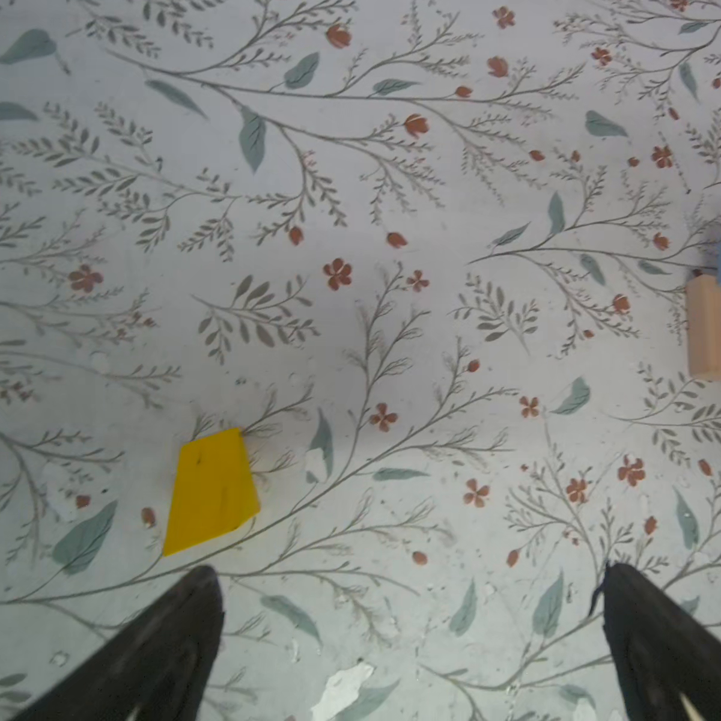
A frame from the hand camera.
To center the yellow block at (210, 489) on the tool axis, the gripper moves 8.8 cm left and 3.9 cm down.
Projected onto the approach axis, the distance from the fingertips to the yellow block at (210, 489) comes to 7.3 cm.
